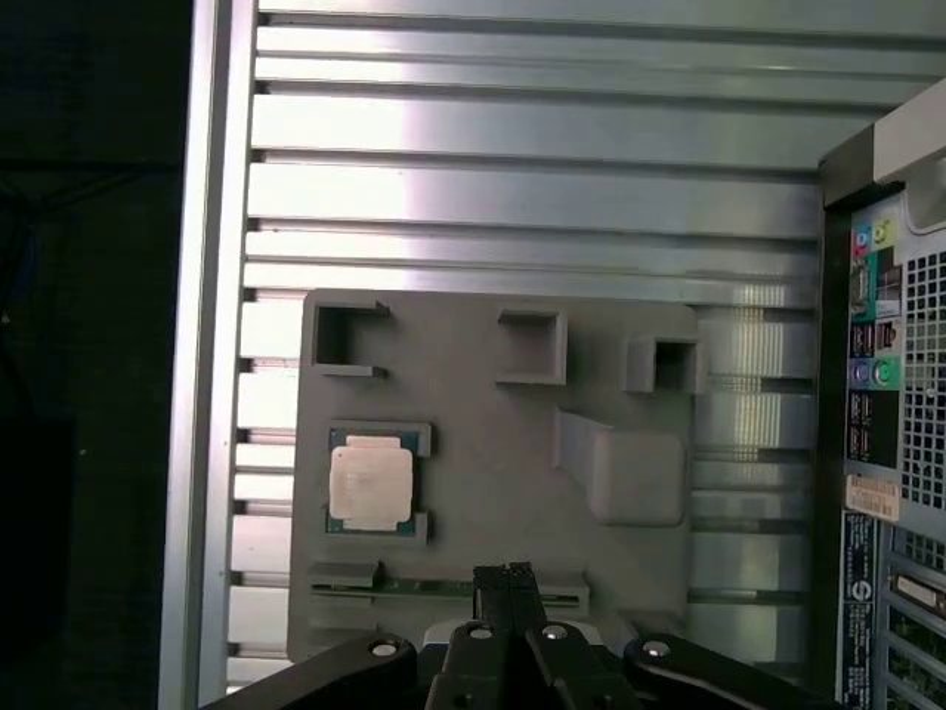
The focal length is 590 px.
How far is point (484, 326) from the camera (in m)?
0.32
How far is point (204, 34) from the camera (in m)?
0.34
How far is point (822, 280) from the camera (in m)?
0.31
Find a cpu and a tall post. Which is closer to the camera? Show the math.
Cpu: at (370, 484), depth ≈ 30.7 cm
Tall post: at (621, 465), depth ≈ 18.3 cm
Depths: 18.3 < 30.7
Answer: tall post
